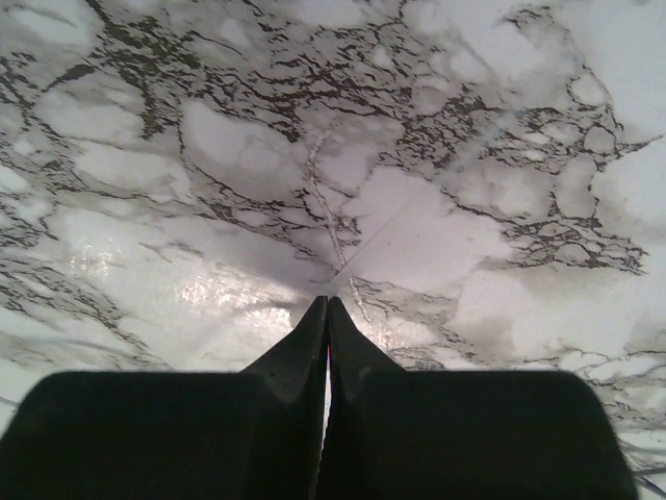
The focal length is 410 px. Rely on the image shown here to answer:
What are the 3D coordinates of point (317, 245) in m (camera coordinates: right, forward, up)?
(-0.005, 0.142, 0.002)

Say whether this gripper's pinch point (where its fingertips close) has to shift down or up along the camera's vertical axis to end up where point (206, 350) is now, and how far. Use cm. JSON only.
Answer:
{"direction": "down", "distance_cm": 2.0}

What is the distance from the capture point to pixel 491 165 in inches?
5.36

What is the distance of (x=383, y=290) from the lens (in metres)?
0.15

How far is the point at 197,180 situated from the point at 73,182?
3.6cm

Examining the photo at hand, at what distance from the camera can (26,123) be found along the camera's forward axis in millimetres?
112

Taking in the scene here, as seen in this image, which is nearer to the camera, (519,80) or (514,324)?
(519,80)

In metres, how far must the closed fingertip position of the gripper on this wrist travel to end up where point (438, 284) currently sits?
0.05

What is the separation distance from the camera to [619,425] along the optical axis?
0.22 m

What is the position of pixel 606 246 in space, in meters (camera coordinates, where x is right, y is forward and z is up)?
(0.107, 0.158, 0.002)

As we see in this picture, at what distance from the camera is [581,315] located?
6.84 inches

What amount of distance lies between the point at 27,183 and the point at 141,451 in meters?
0.12

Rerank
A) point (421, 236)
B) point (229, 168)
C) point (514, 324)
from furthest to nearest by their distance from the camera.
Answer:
point (514, 324)
point (421, 236)
point (229, 168)

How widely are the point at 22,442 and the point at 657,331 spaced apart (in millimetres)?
232

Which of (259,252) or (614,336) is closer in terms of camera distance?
(259,252)

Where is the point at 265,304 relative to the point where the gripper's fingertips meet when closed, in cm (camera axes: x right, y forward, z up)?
(-1.8, 0.1, -0.2)

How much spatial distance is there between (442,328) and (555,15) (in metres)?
0.11

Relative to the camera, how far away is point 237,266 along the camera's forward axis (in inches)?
5.57

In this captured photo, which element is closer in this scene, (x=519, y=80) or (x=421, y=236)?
(x=519, y=80)

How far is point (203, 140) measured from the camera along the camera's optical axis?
12.0 centimetres

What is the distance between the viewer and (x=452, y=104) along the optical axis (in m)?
0.12

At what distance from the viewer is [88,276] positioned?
136 mm

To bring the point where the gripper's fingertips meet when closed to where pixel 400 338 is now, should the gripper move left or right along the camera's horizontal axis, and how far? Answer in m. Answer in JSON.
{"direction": "right", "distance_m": 0.034}

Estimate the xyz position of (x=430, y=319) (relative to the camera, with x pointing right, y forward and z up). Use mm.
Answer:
(39, 164, -27)

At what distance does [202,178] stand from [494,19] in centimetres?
9.7

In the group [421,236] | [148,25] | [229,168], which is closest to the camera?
[148,25]

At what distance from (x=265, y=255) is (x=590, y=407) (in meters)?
0.12
